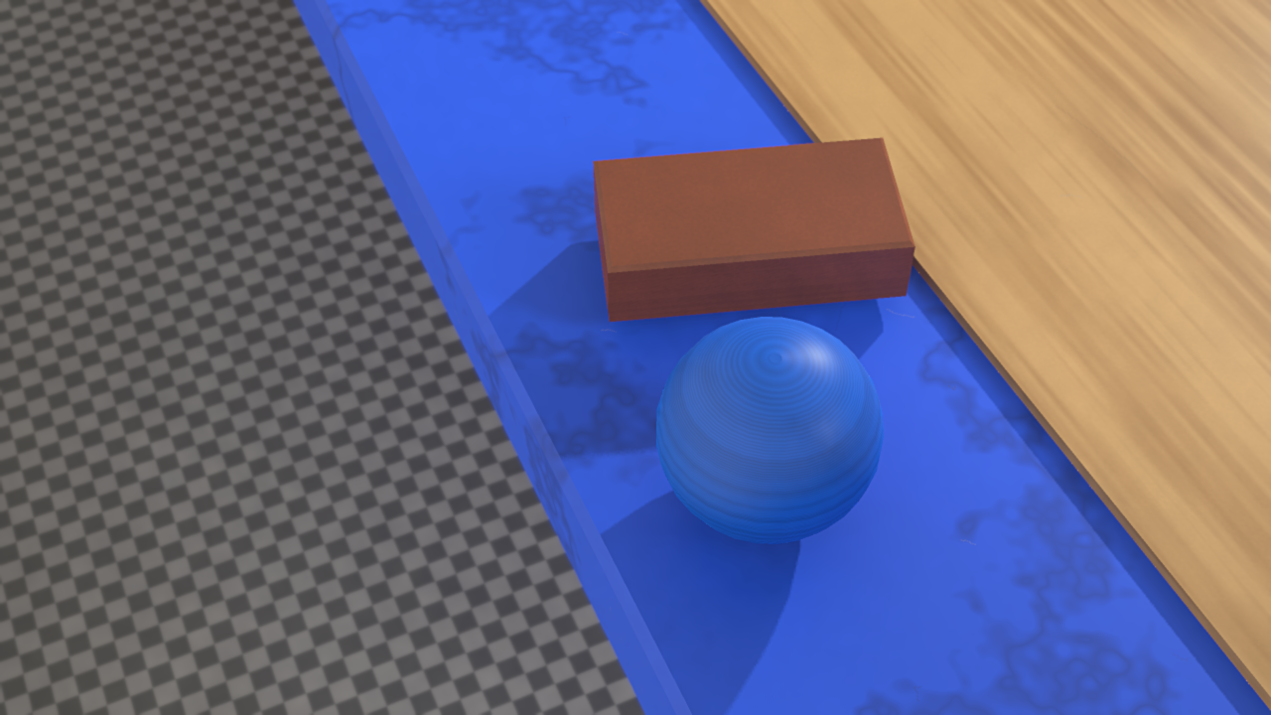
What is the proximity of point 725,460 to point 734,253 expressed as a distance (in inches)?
2.30

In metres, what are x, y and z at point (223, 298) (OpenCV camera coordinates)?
(-0.331, -0.048, 1.311)

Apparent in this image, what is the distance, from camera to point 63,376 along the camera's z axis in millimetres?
1261

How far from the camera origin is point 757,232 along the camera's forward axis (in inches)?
12.49

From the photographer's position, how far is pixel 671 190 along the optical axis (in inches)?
12.78

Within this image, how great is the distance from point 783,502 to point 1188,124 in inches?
6.00

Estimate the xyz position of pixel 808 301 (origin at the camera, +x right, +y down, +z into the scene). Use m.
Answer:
(0.035, -0.011, 0.325)

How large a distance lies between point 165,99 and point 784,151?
4.035ft

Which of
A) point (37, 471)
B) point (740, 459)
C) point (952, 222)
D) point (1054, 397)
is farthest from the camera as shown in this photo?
point (37, 471)

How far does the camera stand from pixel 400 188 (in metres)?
0.367

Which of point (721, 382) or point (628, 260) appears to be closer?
point (721, 382)

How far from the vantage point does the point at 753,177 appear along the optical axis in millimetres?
327

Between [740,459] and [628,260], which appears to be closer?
[740,459]

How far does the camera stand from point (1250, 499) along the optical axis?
11.70 inches

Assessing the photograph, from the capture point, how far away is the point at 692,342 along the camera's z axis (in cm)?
32.5

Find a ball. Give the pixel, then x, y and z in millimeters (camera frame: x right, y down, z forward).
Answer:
(770,430), at (22, 12, 266)

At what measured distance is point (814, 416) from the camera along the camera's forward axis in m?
0.267

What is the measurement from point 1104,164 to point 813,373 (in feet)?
0.386
